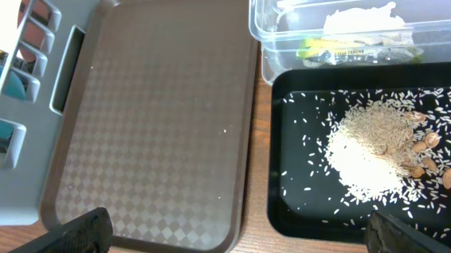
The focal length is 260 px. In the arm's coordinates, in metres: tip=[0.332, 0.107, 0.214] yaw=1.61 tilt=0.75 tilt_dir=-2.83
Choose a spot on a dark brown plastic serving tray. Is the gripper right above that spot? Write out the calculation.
Dark brown plastic serving tray: at (150, 160)
Where the gripper would land: (282, 221)
Gap right in the image ≈ -0.178 m
Gap up in the image ≈ 0.080 m
Image right, in the arm's axes = (cos(yaw), sin(yaw)) = (cos(1.61), sin(1.61)) = (-0.039, 0.999)
Image up, in the arm's axes = (-sin(yaw), cos(yaw)) = (-0.999, -0.039)
Move = gap right × image right + gap up × image up = -0.178 × (-0.039, 0.999) + 0.080 × (-0.999, -0.039) = (-0.073, -0.181) m
New position = tip + move = (0.332, 0.107) + (-0.073, -0.181) = (0.259, -0.074) m
Distance to move = √((-0.073)² + (-0.181)²) = 0.195 m
Lined up (within 0.02 m)? 0.195 ≥ 0.02, so no
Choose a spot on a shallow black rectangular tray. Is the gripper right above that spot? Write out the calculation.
Shallow black rectangular tray: at (298, 209)
Where the gripper would land: (282, 221)
Gap right in the image ≈ 0.019 m
Gap up in the image ≈ 0.013 m
Image right, in the arm's axes = (cos(yaw), sin(yaw)) = (cos(1.61), sin(1.61)) = (-0.039, 0.999)
Image up, in the arm's axes = (-sin(yaw), cos(yaw)) = (-0.999, -0.039)
Move = gap right × image right + gap up × image up = 0.019 × (-0.039, 0.999) + 0.013 × (-0.999, -0.039) = (-0.014, 0.018) m
New position = tip + move = (0.332, 0.107) + (-0.014, 0.018) = (0.318, 0.125) m
Distance to move = √((-0.014)² + 0.018²) = 0.023 m
Lined up (within 0.02 m)? 0.023 ≥ 0.02, so no
